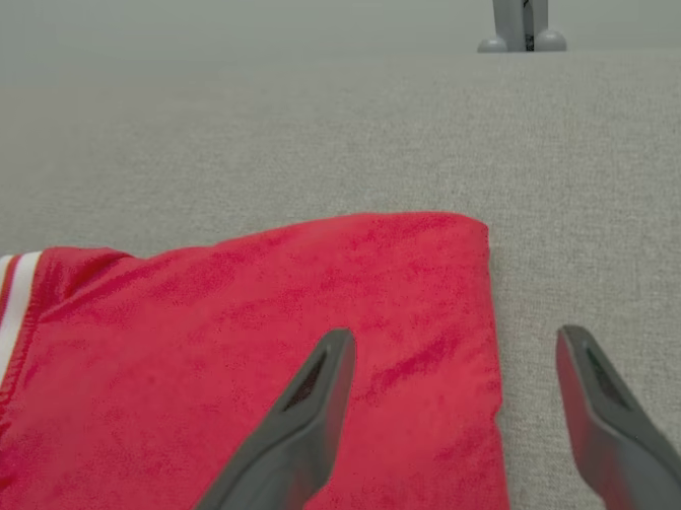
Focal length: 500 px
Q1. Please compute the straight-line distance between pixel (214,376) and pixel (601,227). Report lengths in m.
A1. 0.181 m

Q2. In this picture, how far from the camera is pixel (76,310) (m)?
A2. 0.250 m

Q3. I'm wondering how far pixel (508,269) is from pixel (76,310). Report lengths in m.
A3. 0.196 m

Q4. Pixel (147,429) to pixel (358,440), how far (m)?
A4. 0.080 m

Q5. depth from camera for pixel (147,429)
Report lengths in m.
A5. 0.192 m

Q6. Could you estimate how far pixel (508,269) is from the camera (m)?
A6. 0.222 m

